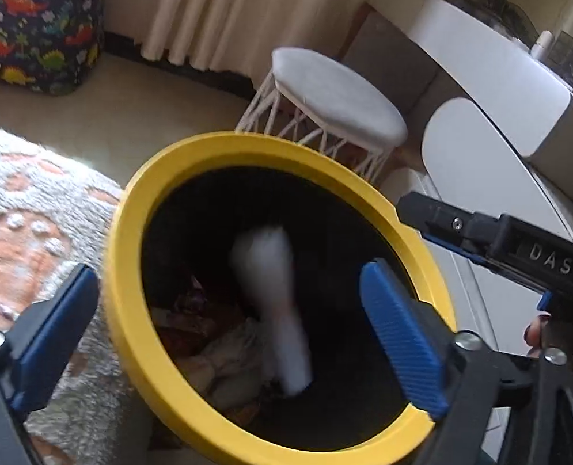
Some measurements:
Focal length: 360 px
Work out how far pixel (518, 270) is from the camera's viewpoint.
12.1 centimetres.
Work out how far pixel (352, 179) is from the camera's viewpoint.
33.2 centimetres.
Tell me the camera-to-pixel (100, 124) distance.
92.1 centimetres.
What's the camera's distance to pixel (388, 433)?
18.8 centimetres.
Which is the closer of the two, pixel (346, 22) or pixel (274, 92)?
Pixel (274, 92).
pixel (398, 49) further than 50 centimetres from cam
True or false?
True.
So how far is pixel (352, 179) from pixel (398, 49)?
111.6 centimetres.
